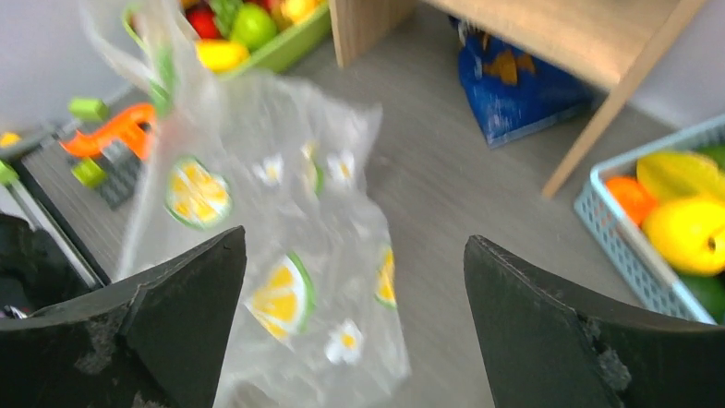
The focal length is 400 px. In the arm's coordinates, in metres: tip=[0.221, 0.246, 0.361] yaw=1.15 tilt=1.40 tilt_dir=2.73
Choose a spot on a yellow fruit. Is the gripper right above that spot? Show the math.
Yellow fruit: at (693, 226)
Where the gripper would land: (375, 361)
Gap right in the picture: about 0.318 m
Gap up in the picture: about 0.107 m
Picture right, in the arm's axes = (cos(yaw), sin(yaw)) = (cos(1.15), sin(1.15)) = (0.408, 0.913)
Picture up, in the arm's axes = (-sin(yaw), cos(yaw)) = (-0.913, 0.408)
Move = gap right * picture right + gap up * picture up = 0.318 * (0.408, 0.913) + 0.107 * (-0.913, 0.408) = (0.032, 0.334) m
Target = tip + move = (0.221, 0.246) + (0.032, 0.334) = (0.253, 0.580) m
Distance to move = sqrt(0.032^2 + 0.334^2) = 0.336 m
Lined up (within 0.02 m)? 0.336 >= 0.02, so no
